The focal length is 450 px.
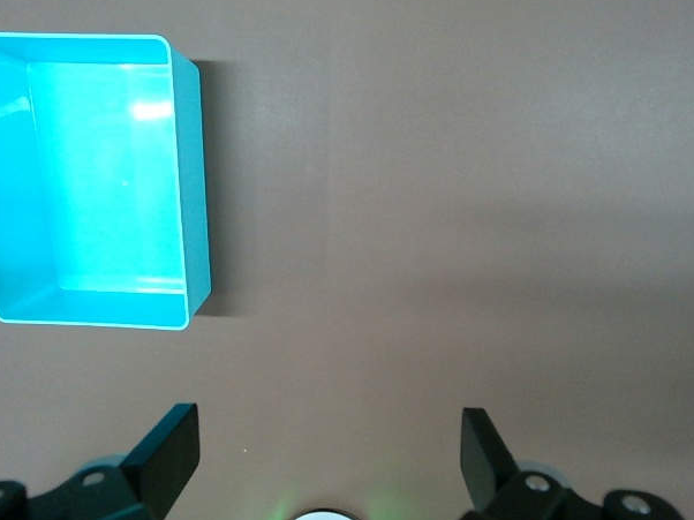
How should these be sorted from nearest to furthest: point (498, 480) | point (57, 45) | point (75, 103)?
point (498, 480)
point (57, 45)
point (75, 103)

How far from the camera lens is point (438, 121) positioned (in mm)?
557

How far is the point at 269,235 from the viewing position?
60.2 cm

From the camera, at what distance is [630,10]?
51.5 centimetres

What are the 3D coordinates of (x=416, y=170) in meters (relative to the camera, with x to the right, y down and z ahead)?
(0.089, -0.115, 0.571)

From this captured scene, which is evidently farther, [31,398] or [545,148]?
[31,398]

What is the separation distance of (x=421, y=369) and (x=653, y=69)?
1.568 feet

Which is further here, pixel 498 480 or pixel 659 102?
pixel 659 102

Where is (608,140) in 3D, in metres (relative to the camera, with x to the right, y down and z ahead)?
(0.327, -0.150, 0.548)

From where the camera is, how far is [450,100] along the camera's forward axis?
1.805 feet

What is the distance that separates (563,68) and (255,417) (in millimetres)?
627

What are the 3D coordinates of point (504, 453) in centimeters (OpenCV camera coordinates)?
(4.2, 5.2, 11.7)

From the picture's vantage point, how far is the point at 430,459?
0.660 meters

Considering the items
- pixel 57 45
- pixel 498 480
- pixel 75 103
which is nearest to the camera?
pixel 498 480

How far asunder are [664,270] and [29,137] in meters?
0.854

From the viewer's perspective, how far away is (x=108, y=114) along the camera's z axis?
58.4 centimetres

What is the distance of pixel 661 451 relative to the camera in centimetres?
63.3

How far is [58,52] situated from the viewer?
532 millimetres

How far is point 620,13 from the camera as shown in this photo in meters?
0.516

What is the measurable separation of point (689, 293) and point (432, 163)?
1.275ft

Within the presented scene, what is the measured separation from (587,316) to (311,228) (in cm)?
39.3

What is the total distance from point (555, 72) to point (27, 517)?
0.613 metres

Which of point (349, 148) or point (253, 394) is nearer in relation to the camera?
point (349, 148)
